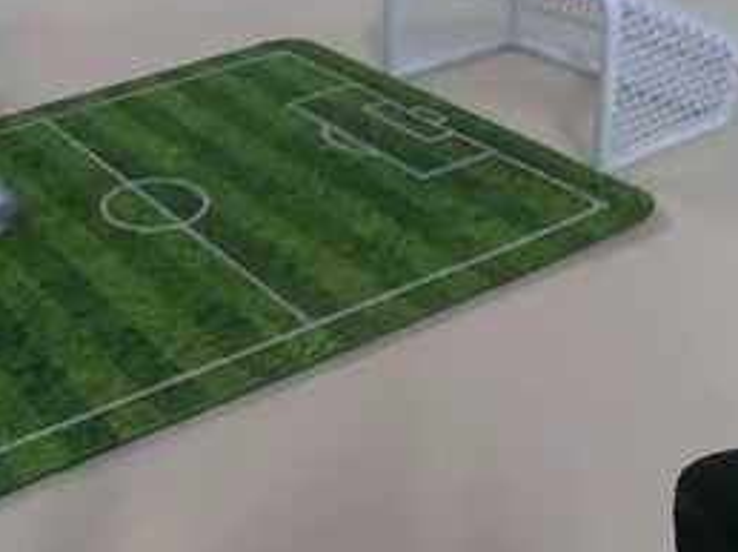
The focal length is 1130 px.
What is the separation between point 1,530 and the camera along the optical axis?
0.227 m

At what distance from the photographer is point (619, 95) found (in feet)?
1.199

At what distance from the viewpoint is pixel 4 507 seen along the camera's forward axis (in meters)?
0.232

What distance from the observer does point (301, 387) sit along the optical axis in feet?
0.880

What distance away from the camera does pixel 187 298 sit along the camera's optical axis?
304 mm

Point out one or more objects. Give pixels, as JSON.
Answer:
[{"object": "goal", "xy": [556, 24]}]

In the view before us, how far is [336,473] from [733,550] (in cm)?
15.6

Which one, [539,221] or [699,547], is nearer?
[699,547]

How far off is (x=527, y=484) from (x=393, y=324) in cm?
6.8

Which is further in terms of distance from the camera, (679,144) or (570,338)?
(679,144)

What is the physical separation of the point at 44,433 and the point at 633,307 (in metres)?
0.150

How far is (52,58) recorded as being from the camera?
465mm

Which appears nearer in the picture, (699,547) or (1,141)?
(699,547)

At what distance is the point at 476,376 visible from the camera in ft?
0.891

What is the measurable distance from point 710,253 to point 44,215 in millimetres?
194

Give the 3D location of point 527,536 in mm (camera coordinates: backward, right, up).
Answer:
(-223, 31, -51)

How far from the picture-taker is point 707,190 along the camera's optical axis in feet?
1.160

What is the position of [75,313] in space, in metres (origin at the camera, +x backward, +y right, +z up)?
(-0.297, -0.078, -0.010)
